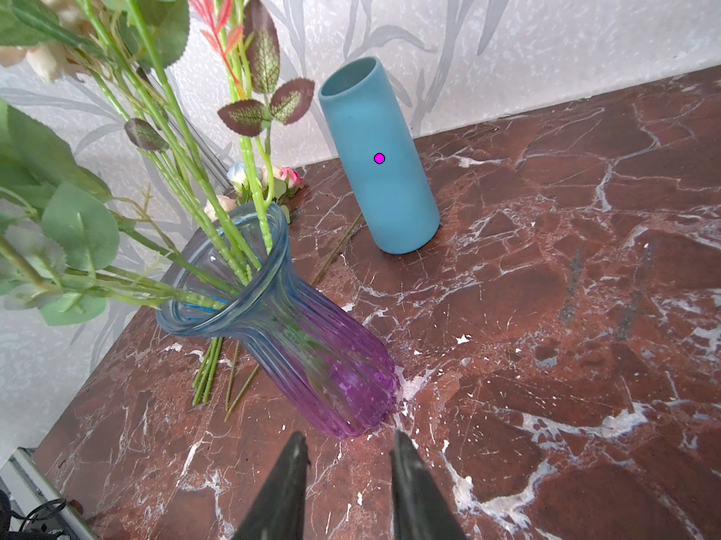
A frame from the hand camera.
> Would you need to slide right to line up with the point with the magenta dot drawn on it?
yes
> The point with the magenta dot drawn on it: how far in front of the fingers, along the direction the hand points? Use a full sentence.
For the fingertips to be even with the point with the magenta dot drawn on it, the arm must advance 28.8 cm.
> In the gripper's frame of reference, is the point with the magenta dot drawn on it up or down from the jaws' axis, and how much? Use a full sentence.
Viewed through the wrist-mounted camera, the point with the magenta dot drawn on it is displaced vertically from the gripper's boresight by 4.1 cm up.
